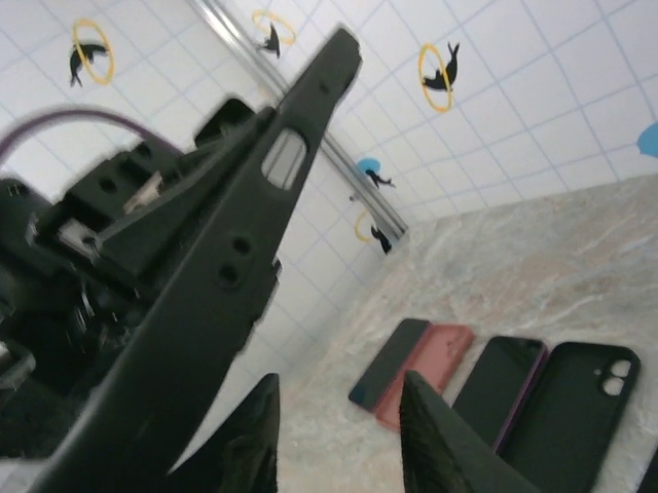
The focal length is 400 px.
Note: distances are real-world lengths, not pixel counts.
The segment joining point (189, 44) and point (174, 217) has a length of 79 cm.
Taking depth into account, point (625, 192) and point (103, 88) are 83 cm apart.
Seen from the camera, of point (217, 127) and point (189, 44) the further one is point (189, 44).
